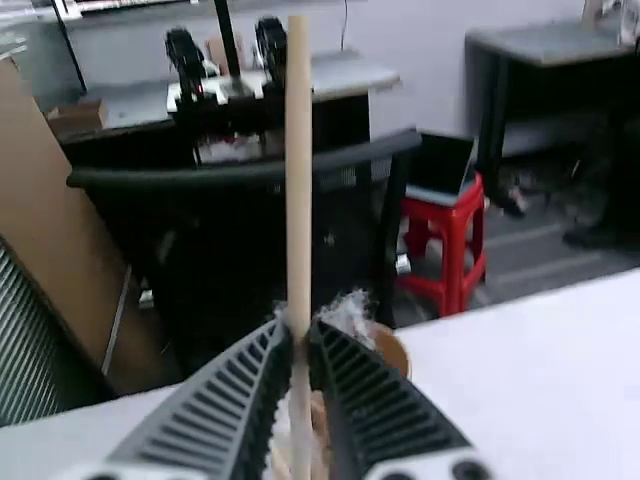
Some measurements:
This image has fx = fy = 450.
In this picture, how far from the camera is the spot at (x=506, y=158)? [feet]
The camera is 8.6 feet from the spot at (x=506, y=158).
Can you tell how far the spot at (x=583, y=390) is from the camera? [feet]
Around 1.6 feet.
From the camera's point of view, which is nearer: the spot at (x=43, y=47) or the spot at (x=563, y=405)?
Should be the spot at (x=563, y=405).
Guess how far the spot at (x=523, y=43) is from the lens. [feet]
About 7.0 feet.
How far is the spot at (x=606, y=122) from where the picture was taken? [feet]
About 7.3 feet from the camera.
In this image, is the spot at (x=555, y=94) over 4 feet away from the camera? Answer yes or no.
Yes.
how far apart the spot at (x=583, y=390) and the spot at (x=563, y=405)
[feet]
roughly 0.1 feet
